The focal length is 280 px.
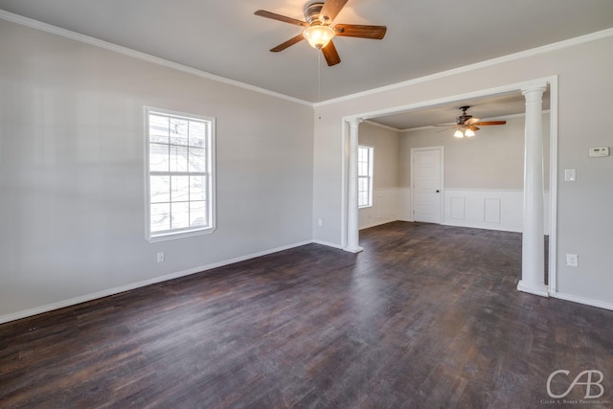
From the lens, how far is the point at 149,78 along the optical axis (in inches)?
132

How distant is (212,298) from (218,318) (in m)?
0.47

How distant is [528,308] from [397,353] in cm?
174

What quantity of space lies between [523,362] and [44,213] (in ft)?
14.2

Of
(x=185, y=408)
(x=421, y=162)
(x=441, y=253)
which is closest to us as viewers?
(x=185, y=408)

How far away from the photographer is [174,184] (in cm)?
369

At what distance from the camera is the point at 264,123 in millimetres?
4652

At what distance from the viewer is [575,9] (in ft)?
7.87

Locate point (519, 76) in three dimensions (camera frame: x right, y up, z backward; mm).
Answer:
(2480, 1494, -3232)

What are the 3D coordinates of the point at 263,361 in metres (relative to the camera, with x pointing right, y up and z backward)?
(-0.31, -1.15, -2.03)

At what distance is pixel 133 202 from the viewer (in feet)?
10.8

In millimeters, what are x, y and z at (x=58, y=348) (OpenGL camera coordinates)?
(-1948, -1130, -2186)

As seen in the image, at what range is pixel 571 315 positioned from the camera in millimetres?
2697

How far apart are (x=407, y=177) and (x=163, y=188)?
6.87 metres

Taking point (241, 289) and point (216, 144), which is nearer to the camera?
point (241, 289)

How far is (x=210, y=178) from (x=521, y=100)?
18.7ft

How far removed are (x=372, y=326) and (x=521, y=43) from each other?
3347 millimetres

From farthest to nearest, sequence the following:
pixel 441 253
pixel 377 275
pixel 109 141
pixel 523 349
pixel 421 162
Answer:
pixel 421 162, pixel 441 253, pixel 377 275, pixel 109 141, pixel 523 349

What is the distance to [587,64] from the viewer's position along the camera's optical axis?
2875mm

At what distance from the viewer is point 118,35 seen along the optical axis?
2.88 meters

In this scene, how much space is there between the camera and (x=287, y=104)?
16.4 feet

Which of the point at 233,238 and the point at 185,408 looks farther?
the point at 233,238

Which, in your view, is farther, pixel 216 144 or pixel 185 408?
pixel 216 144
